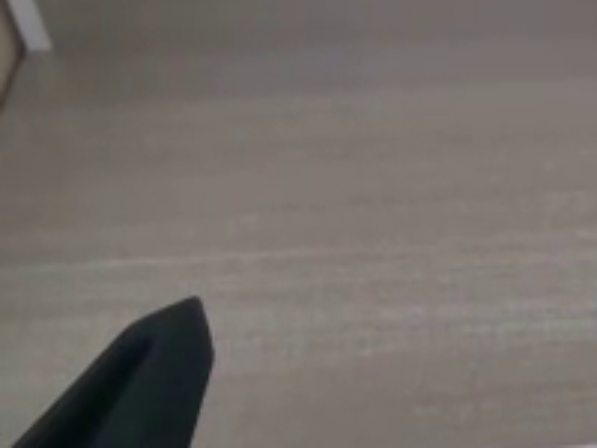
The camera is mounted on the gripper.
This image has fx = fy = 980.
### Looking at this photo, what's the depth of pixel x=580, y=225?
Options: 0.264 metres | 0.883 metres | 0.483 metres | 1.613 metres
0.483 metres

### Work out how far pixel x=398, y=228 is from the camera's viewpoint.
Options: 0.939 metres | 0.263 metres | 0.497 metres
0.497 metres

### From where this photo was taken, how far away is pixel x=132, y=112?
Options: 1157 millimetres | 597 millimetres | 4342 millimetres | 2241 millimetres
597 millimetres

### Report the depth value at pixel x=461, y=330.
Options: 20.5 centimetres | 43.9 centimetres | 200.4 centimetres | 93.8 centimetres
43.9 centimetres

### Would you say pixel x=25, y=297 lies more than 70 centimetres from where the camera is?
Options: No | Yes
No

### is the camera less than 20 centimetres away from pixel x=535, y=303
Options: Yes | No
No

